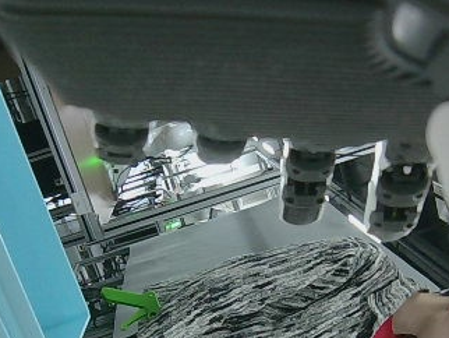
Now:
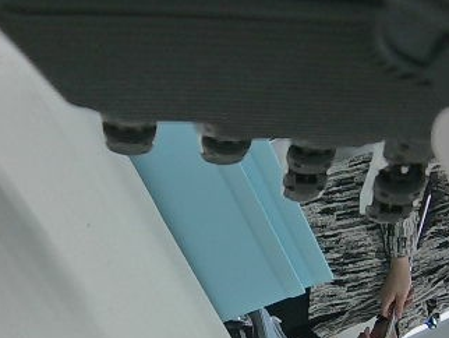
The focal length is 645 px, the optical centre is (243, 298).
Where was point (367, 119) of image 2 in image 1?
on the gripper
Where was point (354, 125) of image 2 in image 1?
on the gripper
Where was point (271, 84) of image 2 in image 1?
on the gripper
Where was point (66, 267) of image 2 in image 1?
out of view
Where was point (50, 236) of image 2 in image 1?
out of view
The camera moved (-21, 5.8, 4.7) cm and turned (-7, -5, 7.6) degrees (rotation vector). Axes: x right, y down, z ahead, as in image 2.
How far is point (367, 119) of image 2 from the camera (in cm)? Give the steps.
In image 1: it moves with the camera, so can't triangulate
Estimated depth ≈ 9.1 cm
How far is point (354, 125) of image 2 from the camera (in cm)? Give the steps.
In image 1: it moves with the camera, so can't triangulate
Estimated depth ≈ 9.2 cm
